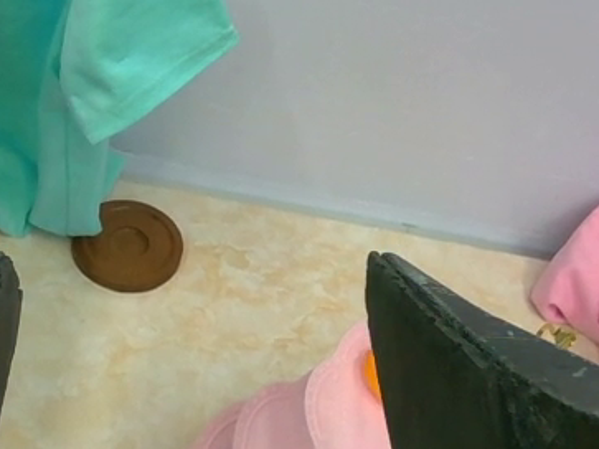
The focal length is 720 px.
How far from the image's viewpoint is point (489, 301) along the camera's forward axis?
784 millimetres

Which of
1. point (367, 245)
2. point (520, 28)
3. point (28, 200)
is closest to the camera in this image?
point (28, 200)

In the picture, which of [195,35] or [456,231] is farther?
[456,231]

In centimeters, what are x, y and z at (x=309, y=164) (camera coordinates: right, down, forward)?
(0.8, -6.7, 79.6)

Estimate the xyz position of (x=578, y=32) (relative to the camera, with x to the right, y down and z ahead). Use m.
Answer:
(0.255, -0.179, 0.693)

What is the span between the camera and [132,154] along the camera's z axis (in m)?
0.776

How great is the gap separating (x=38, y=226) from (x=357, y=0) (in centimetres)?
36.5

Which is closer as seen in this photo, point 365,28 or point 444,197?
point 365,28

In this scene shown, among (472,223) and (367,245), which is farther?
(472,223)

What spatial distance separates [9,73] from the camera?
1.755 ft

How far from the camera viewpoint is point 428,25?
68.3cm

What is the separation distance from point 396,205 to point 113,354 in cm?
37.9

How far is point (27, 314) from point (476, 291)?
1.506 feet

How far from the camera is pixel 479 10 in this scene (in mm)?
674

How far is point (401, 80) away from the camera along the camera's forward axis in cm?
72.4

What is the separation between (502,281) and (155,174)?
391 millimetres

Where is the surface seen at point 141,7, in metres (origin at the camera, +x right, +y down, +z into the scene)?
(-0.098, -0.134, 0.426)

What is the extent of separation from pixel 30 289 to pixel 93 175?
135mm

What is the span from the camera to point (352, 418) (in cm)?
38.9

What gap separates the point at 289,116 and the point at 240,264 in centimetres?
16.4

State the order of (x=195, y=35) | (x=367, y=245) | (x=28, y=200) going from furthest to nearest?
1. (x=367, y=245)
2. (x=28, y=200)
3. (x=195, y=35)

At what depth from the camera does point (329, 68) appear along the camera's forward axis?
713 millimetres

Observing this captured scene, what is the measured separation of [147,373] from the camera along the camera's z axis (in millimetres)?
604
